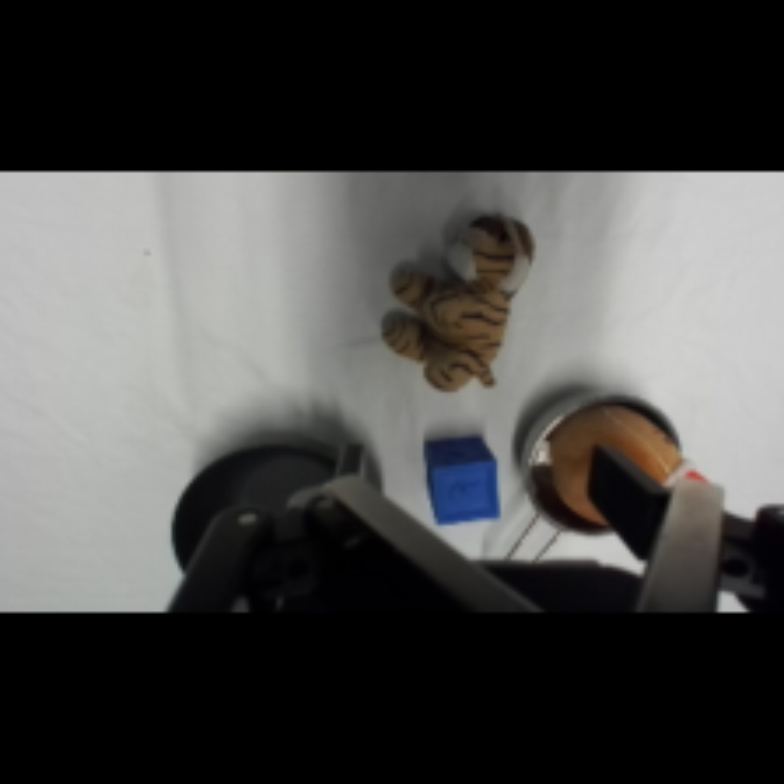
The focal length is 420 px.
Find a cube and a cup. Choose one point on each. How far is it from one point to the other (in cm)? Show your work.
Cube: pixel (460, 477), depth ≈ 35.9 cm
Cup: pixel (572, 456), depth ≈ 35.7 cm
Offset across the image ≈ 9.6 cm
Depth offset = 35.9 − 35.7 = 0.2 cm
Total distance = √(offset across the image² + depth offset²) = √(9.6² + 0.2²) = 9.6 cm
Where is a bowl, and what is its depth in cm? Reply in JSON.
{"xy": [253, 491], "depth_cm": 40.4}
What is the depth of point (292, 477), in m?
0.403
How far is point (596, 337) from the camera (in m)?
0.380
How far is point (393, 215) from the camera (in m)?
0.339
